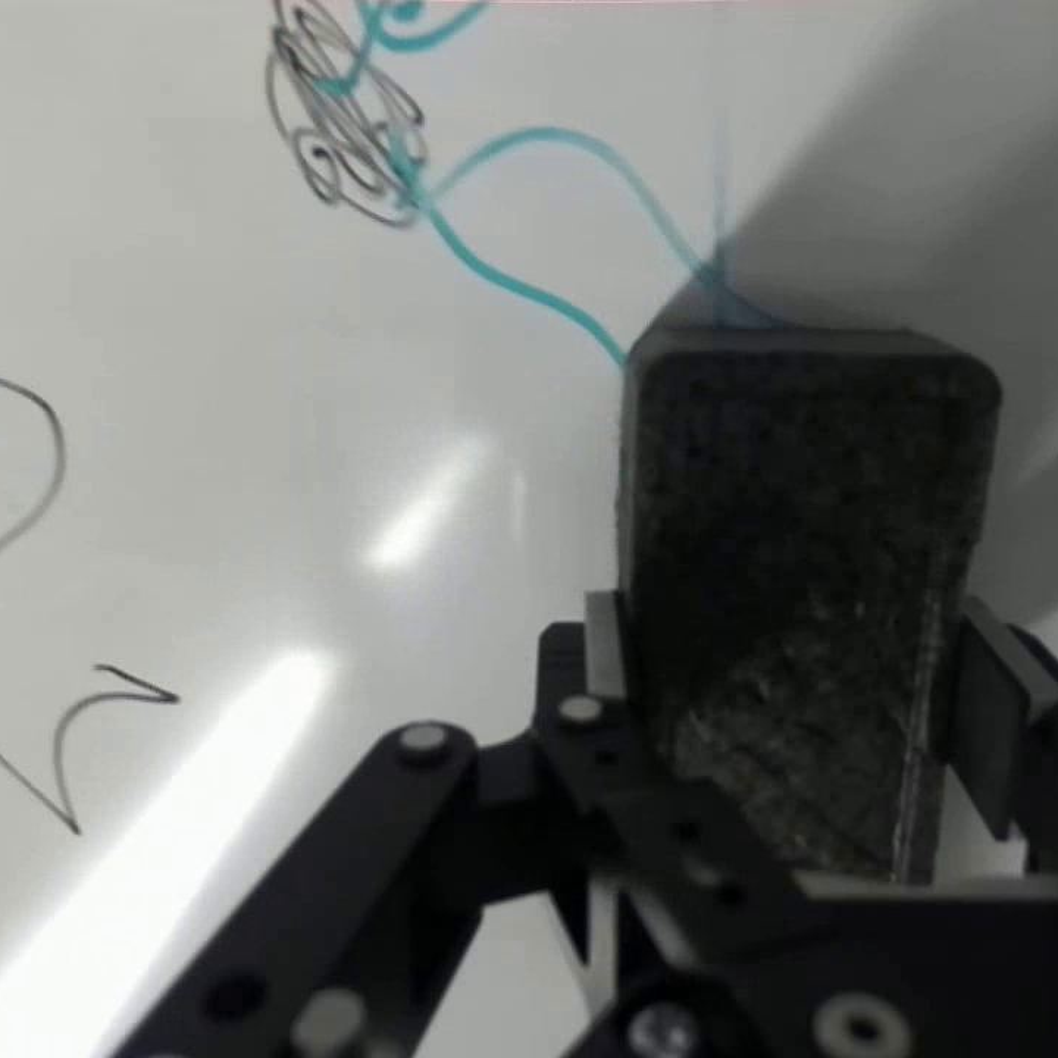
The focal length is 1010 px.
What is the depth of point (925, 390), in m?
0.13
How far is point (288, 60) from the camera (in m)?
0.15
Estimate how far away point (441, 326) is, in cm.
15.7
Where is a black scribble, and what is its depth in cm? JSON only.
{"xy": [343, 141], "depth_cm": 15.1}
